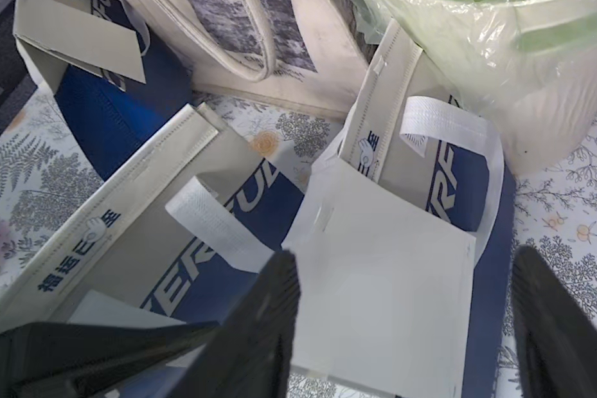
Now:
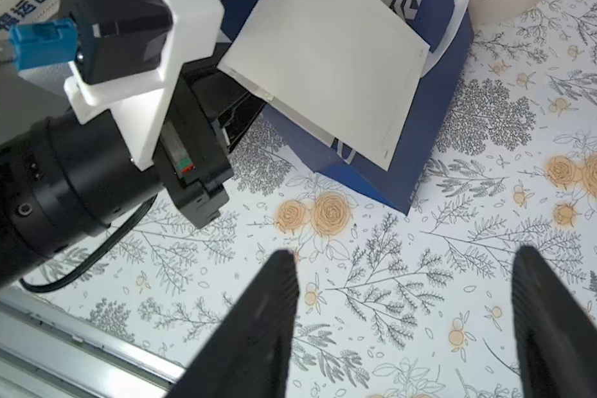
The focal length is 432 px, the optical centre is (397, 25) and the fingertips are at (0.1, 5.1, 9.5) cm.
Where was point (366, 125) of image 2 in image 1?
[427, 367]
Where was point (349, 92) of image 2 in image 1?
[403, 333]
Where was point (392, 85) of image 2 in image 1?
[446, 298]
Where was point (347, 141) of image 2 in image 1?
[411, 395]
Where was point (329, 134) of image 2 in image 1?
[389, 393]
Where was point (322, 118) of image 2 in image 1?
[380, 380]
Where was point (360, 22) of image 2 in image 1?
[399, 240]
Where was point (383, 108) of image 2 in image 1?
[441, 333]
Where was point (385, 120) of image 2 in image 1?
[445, 349]
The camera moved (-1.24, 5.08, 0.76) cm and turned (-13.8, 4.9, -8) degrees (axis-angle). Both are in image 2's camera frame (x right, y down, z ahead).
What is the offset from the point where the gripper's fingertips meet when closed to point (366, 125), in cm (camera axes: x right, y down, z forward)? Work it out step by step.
In image 1: (427, 367)
Lens distortion: small, but non-square pixels can throw off triangulation
Estimated depth ≈ 27.0 cm
Right of the camera ≈ -1.9 cm
Down from the camera ≈ 5.8 cm
From the fingertips = (right, down, depth) - fingertips = (-1.9, 5.8, 27.0) - (0.1, 5.1, 9.5) = (-2.0, 0.7, 17.5) cm
Between the fingers? no
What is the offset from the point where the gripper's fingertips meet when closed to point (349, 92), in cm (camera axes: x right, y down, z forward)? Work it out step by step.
In image 1: (403, 333)
Lens distortion: small, but non-square pixels can throw off triangulation
Estimated depth ≈ 26.1 cm
Right of the camera ≈ -2.9 cm
Down from the camera ≈ 3.7 cm
From the fingertips = (right, down, depth) - fingertips = (-2.9, 3.7, 26.1) - (0.1, 5.1, 9.5) = (-3.0, -1.4, 16.6) cm
Between the fingers? no
